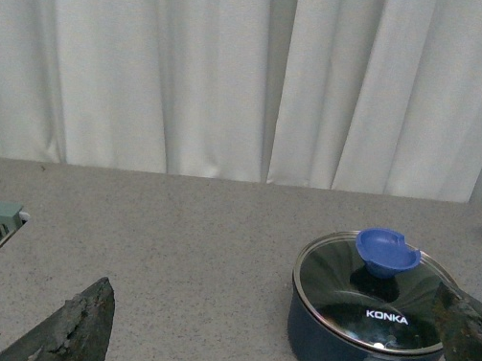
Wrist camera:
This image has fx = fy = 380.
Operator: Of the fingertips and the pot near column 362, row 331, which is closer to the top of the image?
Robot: the fingertips
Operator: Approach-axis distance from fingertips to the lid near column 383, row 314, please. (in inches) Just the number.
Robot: 7
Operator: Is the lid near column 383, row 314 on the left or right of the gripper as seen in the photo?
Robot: right
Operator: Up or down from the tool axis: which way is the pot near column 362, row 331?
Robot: down
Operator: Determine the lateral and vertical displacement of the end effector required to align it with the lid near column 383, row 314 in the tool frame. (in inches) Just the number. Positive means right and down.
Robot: 5, 7
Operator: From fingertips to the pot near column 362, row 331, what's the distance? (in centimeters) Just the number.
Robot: 26
